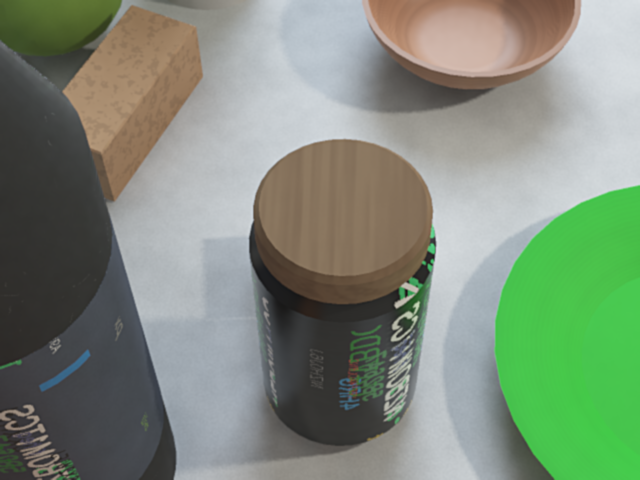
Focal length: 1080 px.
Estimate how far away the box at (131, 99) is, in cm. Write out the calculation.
Physical size ≈ 4.8 cm
Edges: (83, 65), (168, 125)
Size in pixels = √((168 - 83)² + (125 - 65)²) = 104 px
Depth = focal length × physical size / size in pixels = 1080 × 4.8 / 104 = 49.8 cm
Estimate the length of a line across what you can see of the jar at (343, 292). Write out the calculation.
Physical size ≈ 5.8 cm
Edges: (253, 292), (429, 292)
Size in pixels = 429 - 253 = 176 px
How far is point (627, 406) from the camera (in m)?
0.425
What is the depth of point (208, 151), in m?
0.503
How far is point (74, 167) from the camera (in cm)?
25.8
